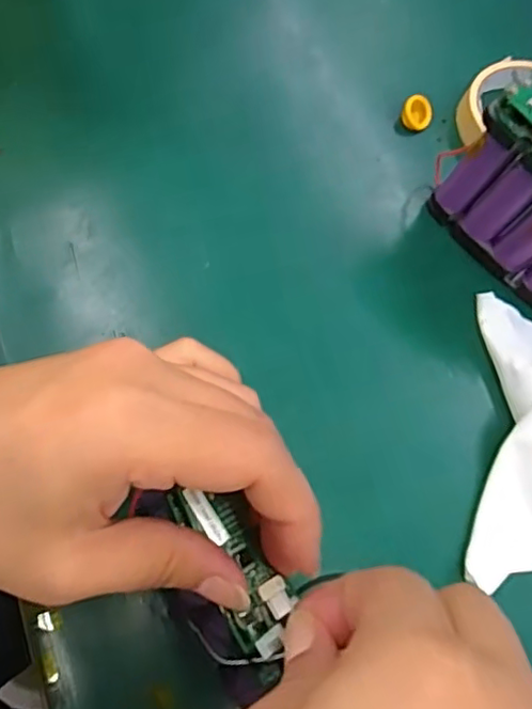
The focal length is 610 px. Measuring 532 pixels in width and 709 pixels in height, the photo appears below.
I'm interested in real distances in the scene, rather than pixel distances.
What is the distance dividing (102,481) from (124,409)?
18 millimetres

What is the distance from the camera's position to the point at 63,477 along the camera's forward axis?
152mm

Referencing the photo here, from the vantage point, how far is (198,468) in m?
0.157

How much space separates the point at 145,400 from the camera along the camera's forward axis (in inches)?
6.20

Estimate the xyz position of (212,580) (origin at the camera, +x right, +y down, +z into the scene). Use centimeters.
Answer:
(-1.8, 6.4, 18.9)

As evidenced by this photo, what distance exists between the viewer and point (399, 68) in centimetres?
42.3

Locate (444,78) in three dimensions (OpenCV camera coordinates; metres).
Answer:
(0.118, -0.189, 0.415)

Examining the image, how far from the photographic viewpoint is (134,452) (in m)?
0.152

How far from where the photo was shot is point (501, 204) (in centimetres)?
34.1

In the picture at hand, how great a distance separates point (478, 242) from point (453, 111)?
10.6 centimetres

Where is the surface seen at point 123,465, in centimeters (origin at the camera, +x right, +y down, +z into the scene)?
(-3.6, 2.6, 15.3)

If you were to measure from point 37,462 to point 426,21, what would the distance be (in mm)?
437

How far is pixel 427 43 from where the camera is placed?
43.4 cm

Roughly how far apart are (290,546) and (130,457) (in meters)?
0.052

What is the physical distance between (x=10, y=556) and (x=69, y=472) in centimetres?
3.0

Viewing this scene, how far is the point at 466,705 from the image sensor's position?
129 millimetres

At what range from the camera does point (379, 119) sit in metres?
0.404

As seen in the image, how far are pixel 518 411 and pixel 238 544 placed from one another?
0.600 feet
